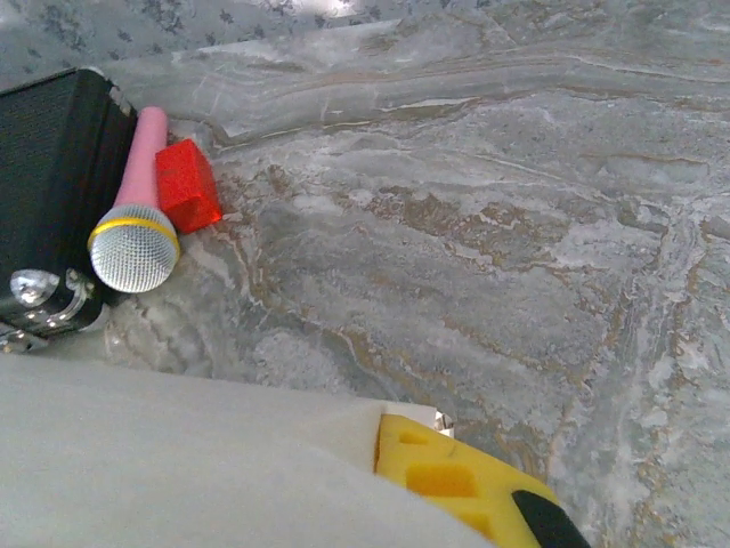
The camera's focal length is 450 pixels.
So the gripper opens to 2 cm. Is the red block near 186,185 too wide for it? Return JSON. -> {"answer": true}
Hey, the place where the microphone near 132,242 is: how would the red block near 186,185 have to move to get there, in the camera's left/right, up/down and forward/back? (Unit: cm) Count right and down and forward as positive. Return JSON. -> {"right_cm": -1.8, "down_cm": 4.1, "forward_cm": -3.4}
